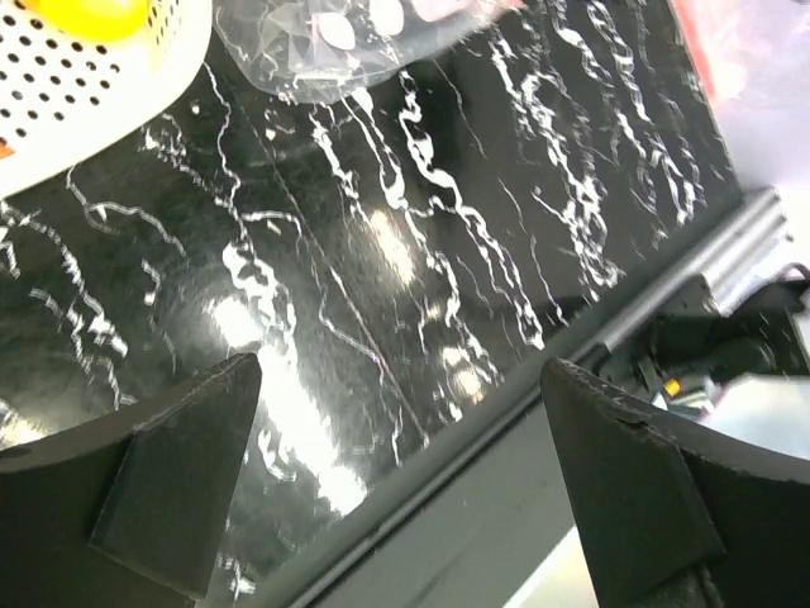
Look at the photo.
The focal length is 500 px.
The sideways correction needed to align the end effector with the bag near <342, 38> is 3.8 cm to the left.
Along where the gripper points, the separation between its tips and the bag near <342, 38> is 22.8 cm.
